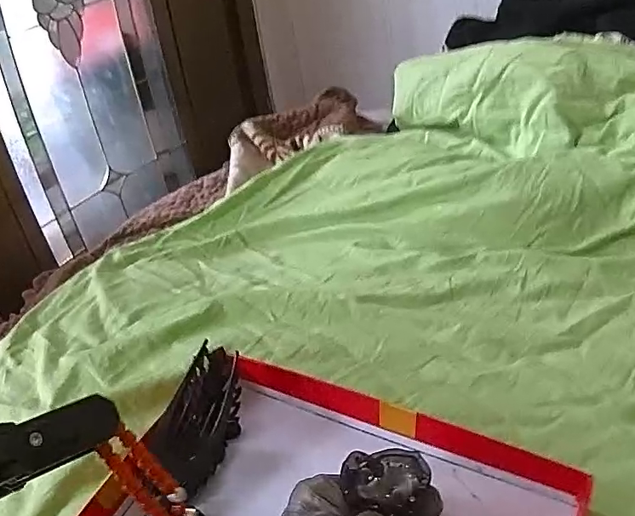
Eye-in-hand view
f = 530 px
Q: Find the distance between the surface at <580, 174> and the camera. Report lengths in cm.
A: 46.7 centimeters
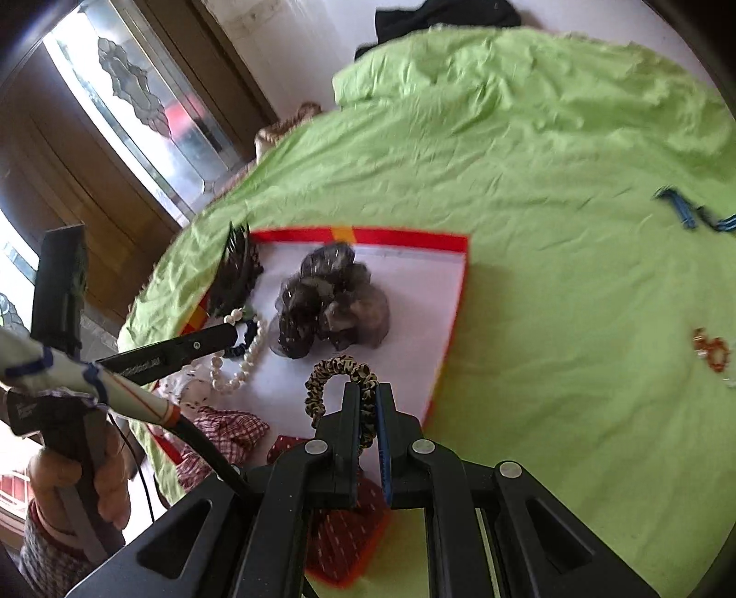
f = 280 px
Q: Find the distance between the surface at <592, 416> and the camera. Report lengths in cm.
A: 12.9 centimeters
